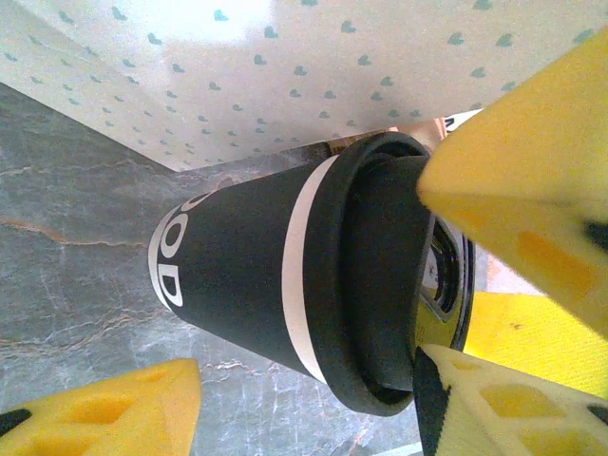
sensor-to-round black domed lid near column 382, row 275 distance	89 millimeters
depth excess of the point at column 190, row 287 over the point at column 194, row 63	43 millimeters
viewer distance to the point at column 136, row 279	166 millimeters
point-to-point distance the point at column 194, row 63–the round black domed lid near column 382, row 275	73 millimeters
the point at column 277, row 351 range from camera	108 millimeters
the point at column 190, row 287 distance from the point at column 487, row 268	647 millimeters
